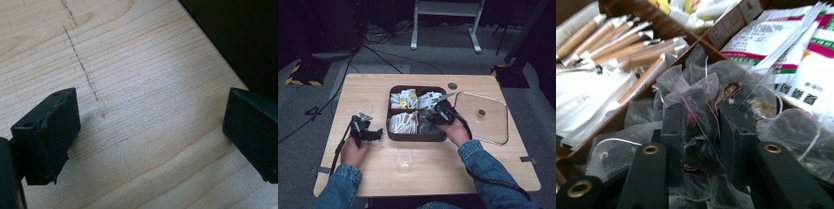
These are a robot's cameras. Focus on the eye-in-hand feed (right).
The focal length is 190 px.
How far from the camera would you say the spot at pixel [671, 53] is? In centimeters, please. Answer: 13.5 cm.
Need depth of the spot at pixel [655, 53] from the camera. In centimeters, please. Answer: 13.5 cm.
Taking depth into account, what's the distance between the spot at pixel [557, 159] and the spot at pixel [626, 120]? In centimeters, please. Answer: 4.4 cm.
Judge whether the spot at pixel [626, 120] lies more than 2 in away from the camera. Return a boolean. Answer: True
